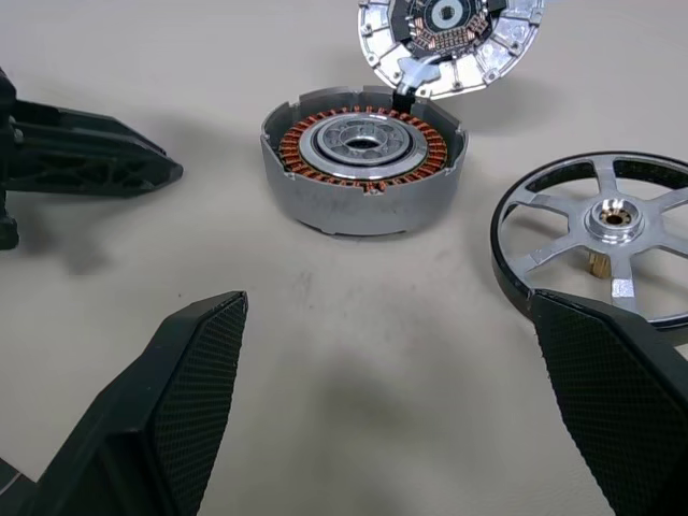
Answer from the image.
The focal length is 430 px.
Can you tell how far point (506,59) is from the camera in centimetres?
Approx. 20cm
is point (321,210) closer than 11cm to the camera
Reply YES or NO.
NO
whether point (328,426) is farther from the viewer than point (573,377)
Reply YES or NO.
YES
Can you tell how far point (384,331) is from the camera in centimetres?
Approx. 15cm
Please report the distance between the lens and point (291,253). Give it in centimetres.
Approx. 18cm
